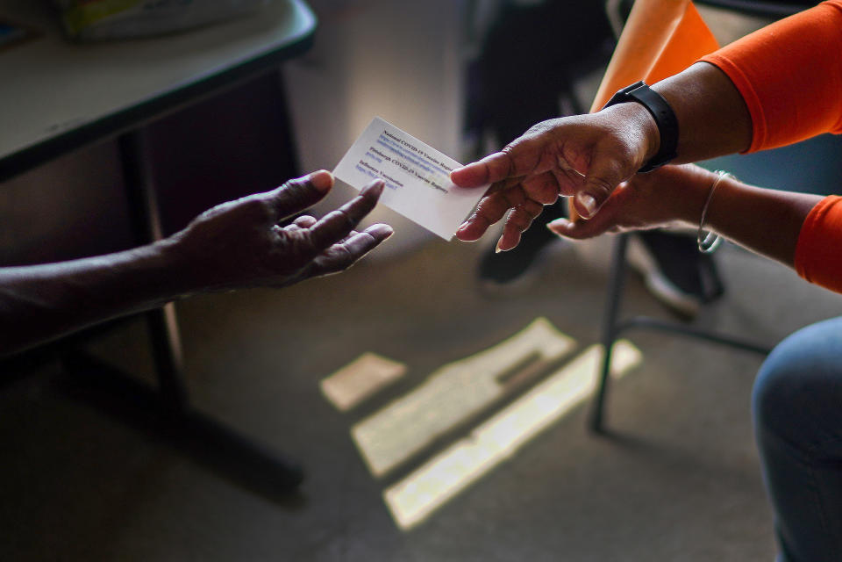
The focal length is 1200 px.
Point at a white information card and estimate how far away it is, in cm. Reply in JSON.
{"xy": [409, 176], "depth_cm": 75.6}
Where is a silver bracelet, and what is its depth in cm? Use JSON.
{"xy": [702, 234], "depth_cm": 88.4}
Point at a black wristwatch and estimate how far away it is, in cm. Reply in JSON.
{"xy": [659, 116], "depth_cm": 79.8}
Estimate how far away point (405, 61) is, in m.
1.29
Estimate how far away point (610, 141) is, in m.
0.77
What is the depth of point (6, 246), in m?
1.22
